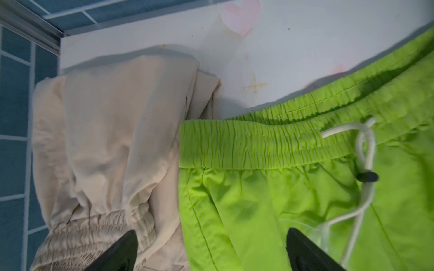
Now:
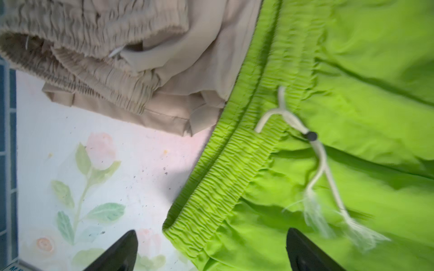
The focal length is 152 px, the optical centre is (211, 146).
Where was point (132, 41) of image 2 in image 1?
hidden
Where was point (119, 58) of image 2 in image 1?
hidden
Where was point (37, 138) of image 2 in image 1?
out of view
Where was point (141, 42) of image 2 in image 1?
hidden
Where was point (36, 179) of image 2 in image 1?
out of view
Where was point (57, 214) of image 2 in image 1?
out of view
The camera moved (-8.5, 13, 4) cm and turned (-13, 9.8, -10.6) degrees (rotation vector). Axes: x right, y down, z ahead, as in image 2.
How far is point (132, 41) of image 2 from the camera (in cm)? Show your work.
Match in image 1: hidden, so can't triangulate
Depth by eye ≈ 13.0 cm
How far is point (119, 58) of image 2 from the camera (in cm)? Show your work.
Match in image 1: hidden, so can't triangulate
Depth by eye ≈ 14.4 cm
